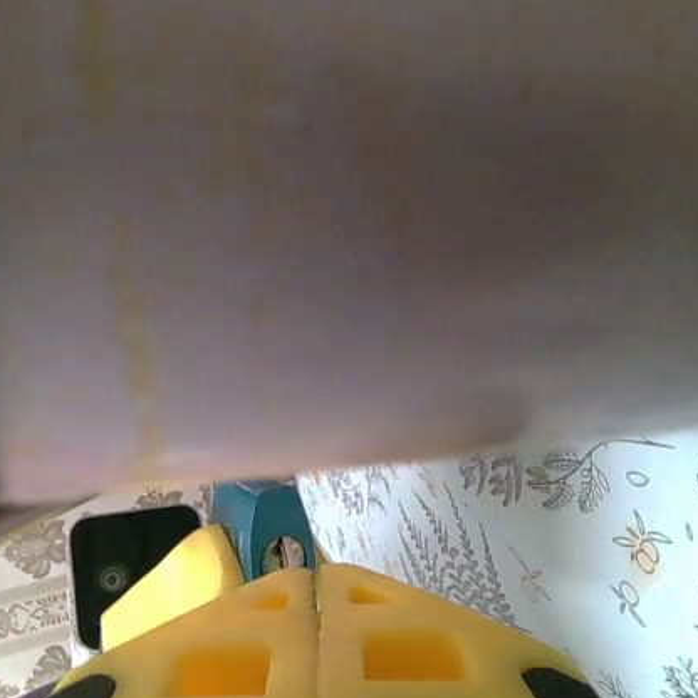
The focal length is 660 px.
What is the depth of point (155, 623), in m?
0.116
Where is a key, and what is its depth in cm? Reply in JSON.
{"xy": [291, 552], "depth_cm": 11.0}
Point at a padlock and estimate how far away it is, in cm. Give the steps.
Pixel: (250, 519)
Edges: (230, 532), (307, 516)
Span in pixels = sqrt((307 - 230)**2 + (532 - 516)**2) = 79 px
Actual span ~ 1.4 cm
Distance = focal length * actual span / span in pixels = 660 * 1.4 / 79 = 11.7 cm
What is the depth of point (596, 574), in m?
0.156
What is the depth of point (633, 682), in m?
0.150
